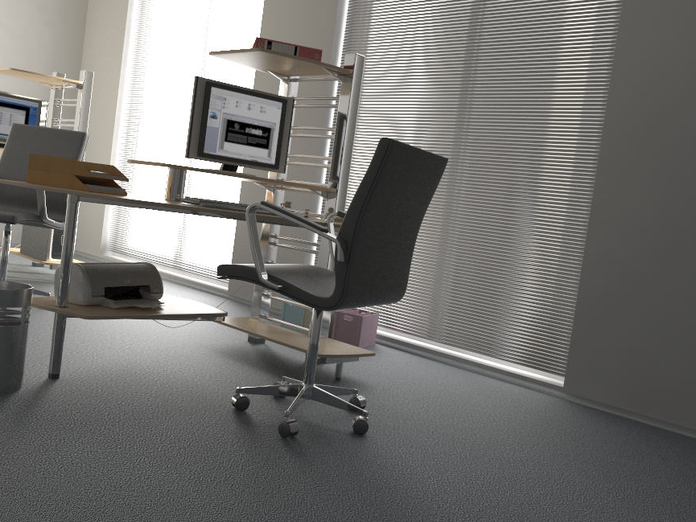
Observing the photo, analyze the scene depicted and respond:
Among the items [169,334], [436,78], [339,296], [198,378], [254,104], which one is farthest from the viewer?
[436,78]

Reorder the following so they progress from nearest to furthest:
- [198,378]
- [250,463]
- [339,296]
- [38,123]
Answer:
[250,463], [339,296], [198,378], [38,123]

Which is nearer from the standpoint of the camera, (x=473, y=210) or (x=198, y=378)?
(x=198, y=378)

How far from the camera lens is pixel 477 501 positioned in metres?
2.10

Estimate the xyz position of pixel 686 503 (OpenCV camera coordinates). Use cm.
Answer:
(110, 79, 229)

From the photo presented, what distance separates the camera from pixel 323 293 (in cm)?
250

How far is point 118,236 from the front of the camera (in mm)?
6909

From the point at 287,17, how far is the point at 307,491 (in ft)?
13.0

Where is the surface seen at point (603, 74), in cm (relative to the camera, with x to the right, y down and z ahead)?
(130, -95, 358)

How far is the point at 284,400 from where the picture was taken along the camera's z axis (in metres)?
2.90

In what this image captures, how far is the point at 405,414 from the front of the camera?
2.92 meters

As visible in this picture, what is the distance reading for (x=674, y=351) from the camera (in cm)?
323

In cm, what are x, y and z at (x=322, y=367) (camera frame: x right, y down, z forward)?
(-13, 53, 356)

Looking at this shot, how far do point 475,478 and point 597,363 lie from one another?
57.7 inches

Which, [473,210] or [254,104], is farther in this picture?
[473,210]

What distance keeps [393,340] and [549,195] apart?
1.30m

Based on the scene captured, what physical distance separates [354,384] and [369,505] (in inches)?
52.5

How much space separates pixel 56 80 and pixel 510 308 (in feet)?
12.4

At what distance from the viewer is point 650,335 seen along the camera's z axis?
3.31 metres

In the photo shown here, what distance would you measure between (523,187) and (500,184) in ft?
0.45

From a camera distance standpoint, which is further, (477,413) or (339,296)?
(477,413)

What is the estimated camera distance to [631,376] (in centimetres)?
336

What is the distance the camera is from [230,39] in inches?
233
